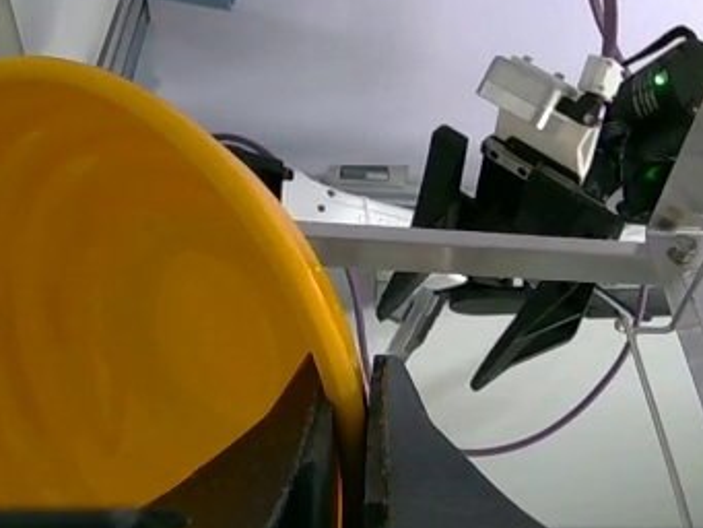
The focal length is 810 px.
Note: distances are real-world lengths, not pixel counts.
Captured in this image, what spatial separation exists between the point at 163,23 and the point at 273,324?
0.771 m

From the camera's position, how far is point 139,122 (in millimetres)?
149

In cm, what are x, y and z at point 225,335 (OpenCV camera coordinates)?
(-2.8, 1.6, 18.0)

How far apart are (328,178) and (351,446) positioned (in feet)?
3.140

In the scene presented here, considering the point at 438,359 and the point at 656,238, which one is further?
the point at 438,359

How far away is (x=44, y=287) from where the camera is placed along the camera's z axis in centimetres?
18.3

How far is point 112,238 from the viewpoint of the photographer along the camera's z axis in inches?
7.08

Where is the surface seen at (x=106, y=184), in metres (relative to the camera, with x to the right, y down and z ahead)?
(-0.051, -0.017, 0.171)

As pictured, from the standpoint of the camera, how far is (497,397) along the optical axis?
1.592 meters

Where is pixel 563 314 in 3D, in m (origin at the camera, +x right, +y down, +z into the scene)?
(0.124, 0.030, 0.466)

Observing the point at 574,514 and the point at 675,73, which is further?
the point at 574,514

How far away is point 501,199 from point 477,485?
0.414 meters

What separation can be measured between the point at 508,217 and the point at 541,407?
4.003ft

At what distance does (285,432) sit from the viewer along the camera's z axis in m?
0.103

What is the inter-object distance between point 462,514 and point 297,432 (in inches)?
1.25

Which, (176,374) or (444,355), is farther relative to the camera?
(444,355)

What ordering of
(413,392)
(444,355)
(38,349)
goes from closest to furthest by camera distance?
(413,392) → (38,349) → (444,355)

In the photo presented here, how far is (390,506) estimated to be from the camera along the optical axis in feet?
0.256

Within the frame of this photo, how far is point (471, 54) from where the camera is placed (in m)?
0.905

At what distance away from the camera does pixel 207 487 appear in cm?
8.5

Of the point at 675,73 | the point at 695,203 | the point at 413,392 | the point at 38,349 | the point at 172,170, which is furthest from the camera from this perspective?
the point at 675,73

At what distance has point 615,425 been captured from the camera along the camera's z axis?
165.7cm

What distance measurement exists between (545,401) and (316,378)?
156.3 centimetres
